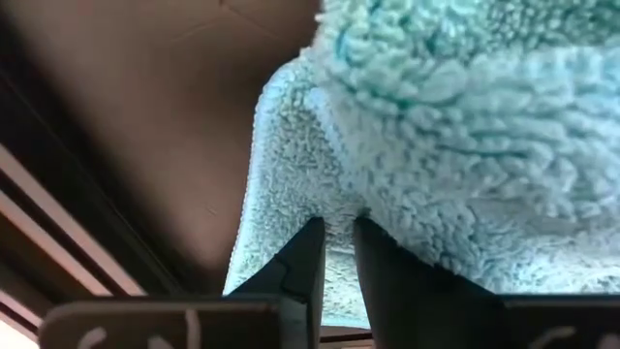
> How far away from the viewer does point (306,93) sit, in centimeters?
about 8.5 cm
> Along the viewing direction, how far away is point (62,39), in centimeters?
about 8.1 cm
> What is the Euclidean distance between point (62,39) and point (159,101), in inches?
about 1.1 in
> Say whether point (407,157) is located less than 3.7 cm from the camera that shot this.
no
